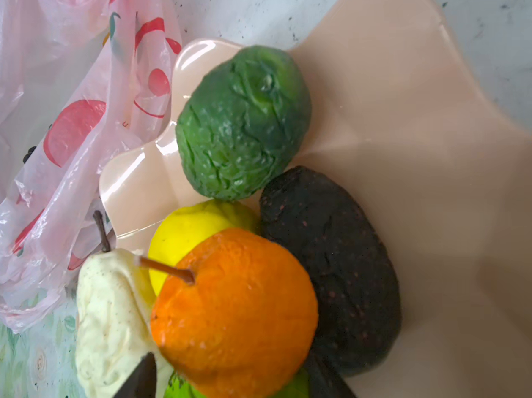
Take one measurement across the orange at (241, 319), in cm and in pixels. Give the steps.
Physical size ≈ 4.7 cm
Edges: (179, 262), (297, 371)
Size in pixels = √((297 − 179)² + (371 − 262)²) = 161 px
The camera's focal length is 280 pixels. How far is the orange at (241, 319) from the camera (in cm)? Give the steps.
Distance from the camera = focal length × physical size / size in pixels = 280 × 4.7 / 161 = 8.2 cm
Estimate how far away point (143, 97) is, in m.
0.208
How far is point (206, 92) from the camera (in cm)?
11.3
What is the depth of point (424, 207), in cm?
11.3
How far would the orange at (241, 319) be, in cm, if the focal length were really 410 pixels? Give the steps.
Distance from the camera = focal length × physical size / size in pixels = 410 × 4.7 / 161 = 12.0 cm
